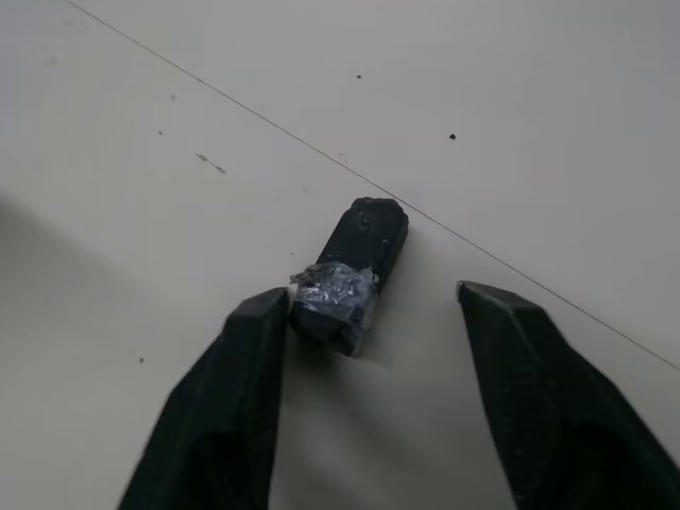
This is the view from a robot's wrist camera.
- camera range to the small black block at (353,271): 94mm
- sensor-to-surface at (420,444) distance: 88mm
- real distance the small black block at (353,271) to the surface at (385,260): 9mm
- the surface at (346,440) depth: 89mm
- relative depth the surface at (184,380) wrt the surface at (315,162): -53mm
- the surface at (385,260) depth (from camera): 98mm
